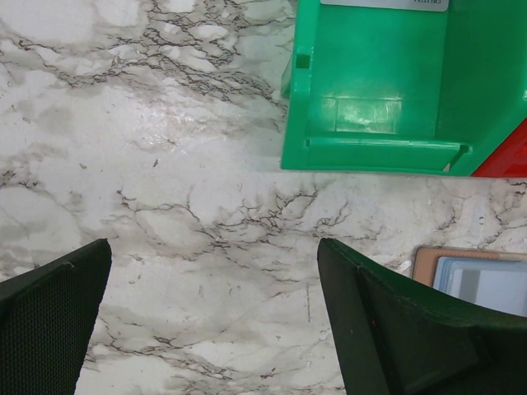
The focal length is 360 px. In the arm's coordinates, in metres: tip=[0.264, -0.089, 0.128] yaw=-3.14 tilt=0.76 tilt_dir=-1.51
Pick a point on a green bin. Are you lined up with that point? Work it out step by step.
Green bin: at (413, 82)
Where the gripper would land if lowered straight down: (229, 208)
Offset right in the picture ≈ 0.128 m
Offset up in the picture ≈ 0.089 m
Picture right, in the arm's axes = (cos(yaw), sin(yaw)) = (cos(-3.14), sin(-3.14)) = (-1.000, -0.002)
Picture up, in the arm's axes = (-sin(yaw), cos(yaw)) = (0.002, -1.000)
Move = offset right × picture right + offset up × picture up = 0.128 × (-1.000, -0.002) + 0.089 × (0.002, -1.000) = (-0.128, -0.089) m
Goal = tip + move = (0.264, -0.089) + (-0.128, -0.089) = (0.136, -0.178) m
Length of the move = √((-0.128)² + (-0.089)²) = 0.156 m
Lined up (within 0.02 m)? 0.156 ≥ 0.02, so no
